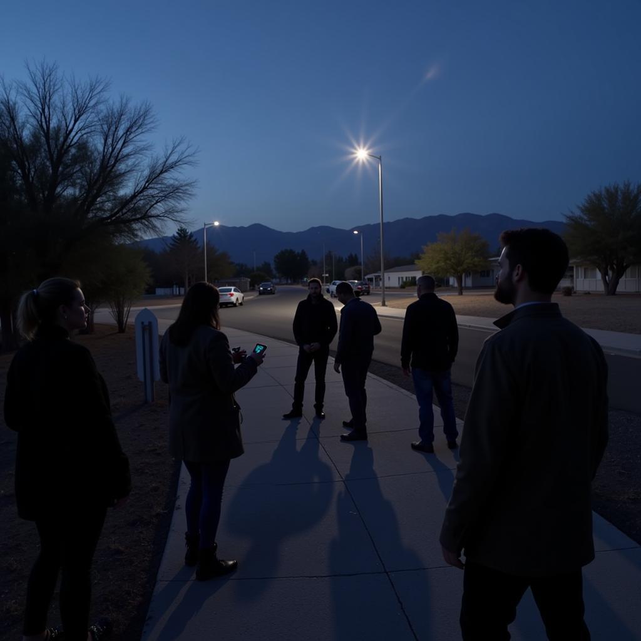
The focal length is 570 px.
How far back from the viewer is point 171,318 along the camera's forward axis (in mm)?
30078

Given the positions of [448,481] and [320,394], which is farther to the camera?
[320,394]

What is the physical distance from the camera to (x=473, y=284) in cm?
7294

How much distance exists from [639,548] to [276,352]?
37.1 ft

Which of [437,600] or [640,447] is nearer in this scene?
[437,600]

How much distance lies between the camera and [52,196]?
18656mm

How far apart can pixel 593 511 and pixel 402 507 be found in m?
1.46

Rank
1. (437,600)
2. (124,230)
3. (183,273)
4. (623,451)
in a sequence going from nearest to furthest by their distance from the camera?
(437,600) < (623,451) < (124,230) < (183,273)

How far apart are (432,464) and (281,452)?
62.0 inches

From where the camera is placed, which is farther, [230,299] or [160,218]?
[230,299]

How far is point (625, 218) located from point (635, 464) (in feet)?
135

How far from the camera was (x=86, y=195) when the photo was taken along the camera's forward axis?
19.3 metres

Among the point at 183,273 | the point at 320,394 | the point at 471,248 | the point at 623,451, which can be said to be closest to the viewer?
the point at 623,451

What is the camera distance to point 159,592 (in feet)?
11.1

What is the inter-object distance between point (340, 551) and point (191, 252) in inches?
2819

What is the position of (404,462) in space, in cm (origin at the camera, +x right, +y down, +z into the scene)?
(81, 138, 557)

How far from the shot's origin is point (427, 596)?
10.7ft

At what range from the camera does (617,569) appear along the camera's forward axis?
3.49 meters

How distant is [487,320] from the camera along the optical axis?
23891 mm

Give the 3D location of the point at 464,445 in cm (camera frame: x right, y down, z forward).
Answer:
(49, 42, 194)

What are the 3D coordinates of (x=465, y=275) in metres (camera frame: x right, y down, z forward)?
(14.81, -4.64, 58.62)

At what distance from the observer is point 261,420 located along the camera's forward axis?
24.6 feet

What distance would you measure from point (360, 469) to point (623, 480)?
2348 mm
